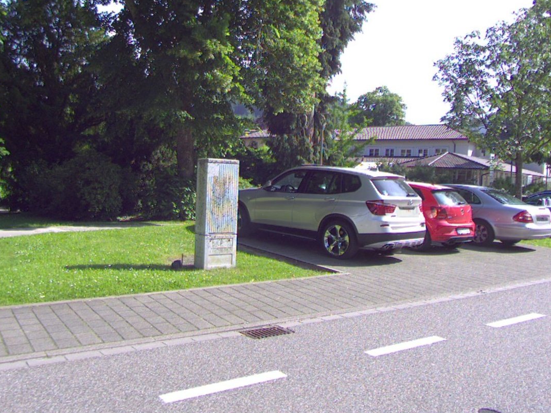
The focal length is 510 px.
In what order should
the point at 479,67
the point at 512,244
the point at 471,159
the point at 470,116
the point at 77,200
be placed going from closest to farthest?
the point at 512,244 → the point at 470,116 → the point at 479,67 → the point at 77,200 → the point at 471,159

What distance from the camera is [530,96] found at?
1399 cm

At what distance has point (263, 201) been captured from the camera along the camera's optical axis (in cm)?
1092

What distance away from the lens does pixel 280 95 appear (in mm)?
18632

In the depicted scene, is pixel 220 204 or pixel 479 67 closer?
pixel 220 204

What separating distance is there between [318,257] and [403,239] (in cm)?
158

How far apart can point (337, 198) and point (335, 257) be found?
3.45 feet

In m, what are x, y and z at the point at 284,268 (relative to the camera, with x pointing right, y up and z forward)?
(0.12, -0.92, 7.97)

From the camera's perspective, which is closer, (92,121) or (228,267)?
(228,267)

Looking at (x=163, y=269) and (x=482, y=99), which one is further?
(x=482, y=99)

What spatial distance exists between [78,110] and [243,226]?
19024 mm

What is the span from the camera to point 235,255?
8.66 meters

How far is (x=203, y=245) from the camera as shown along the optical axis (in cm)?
766

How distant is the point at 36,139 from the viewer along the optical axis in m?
25.0

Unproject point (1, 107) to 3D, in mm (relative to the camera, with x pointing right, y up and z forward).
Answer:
(-12669, 4394, 21863)

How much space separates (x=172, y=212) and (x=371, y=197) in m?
10.8

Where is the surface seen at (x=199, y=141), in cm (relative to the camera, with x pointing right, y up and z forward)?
(-295, 241, 1929)

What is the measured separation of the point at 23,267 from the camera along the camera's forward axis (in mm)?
6968

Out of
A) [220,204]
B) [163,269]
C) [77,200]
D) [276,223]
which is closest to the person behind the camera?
[163,269]

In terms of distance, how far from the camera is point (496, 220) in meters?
13.1

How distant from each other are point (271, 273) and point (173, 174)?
12.0 metres

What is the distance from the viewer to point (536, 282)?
8.63 meters

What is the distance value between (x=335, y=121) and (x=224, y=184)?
100 ft
